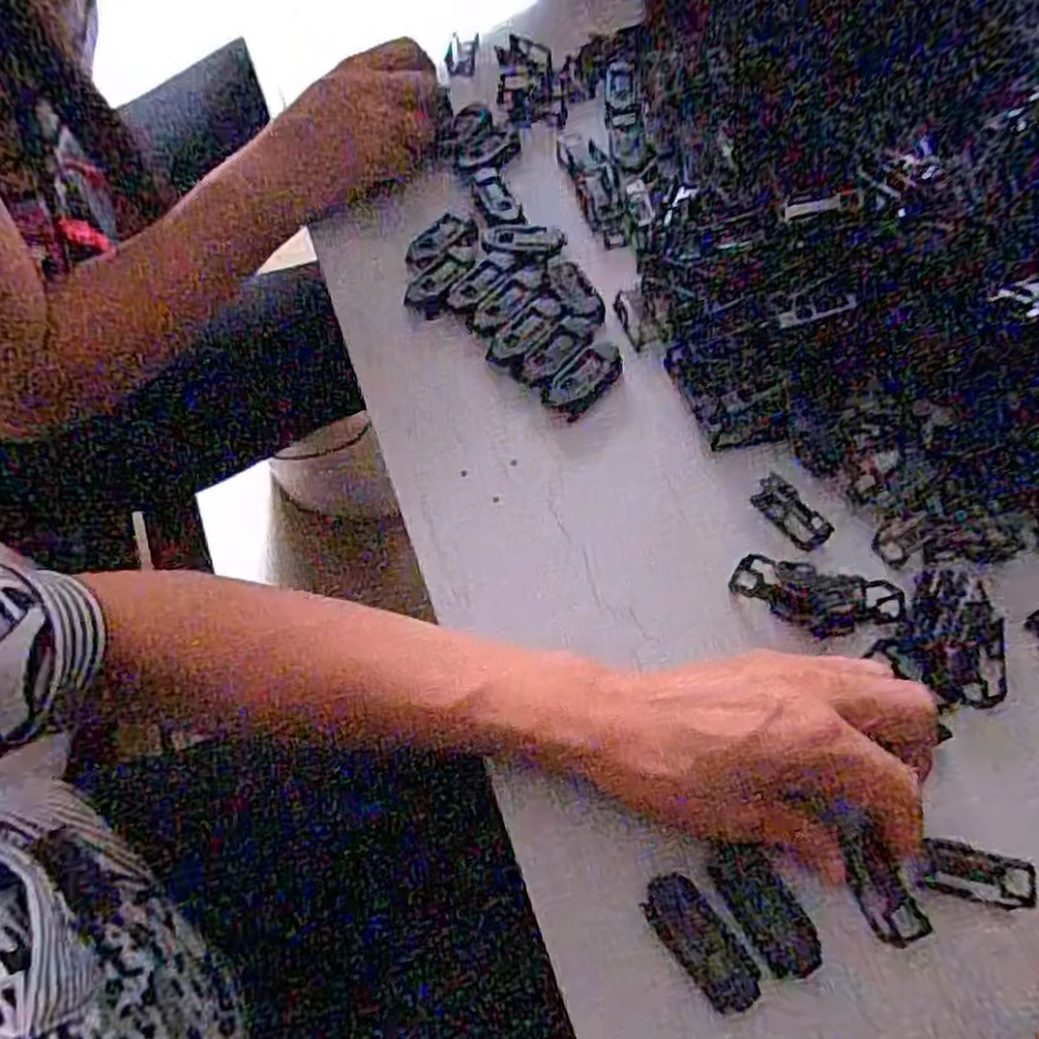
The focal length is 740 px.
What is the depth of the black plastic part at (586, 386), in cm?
40.2
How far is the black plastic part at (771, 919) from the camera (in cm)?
28.2
